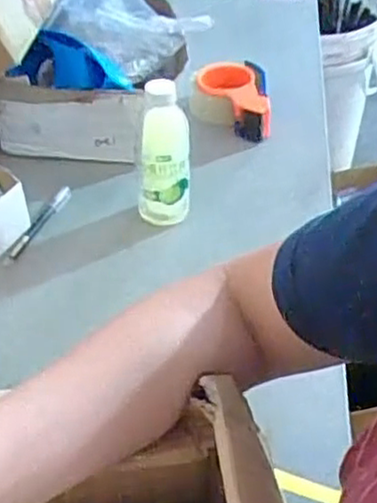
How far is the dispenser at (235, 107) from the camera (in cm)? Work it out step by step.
Edges: (190, 101), (270, 101)
True span: about 11.1 cm
Span in the image = 270 - 190 = 80 px
Focal length: about 690 px
Distance from the camera = focal length * true span / span in the image = 690 * 11.1 / 80 = 95.7 cm
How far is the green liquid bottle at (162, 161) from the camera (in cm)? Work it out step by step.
Edges: (164, 78), (164, 226)
True span: about 16.0 cm
Span in the image = 226 - 78 = 148 px
Distance from the camera = focal length * true span / span in the image = 690 * 16.0 / 148 = 74.6 cm
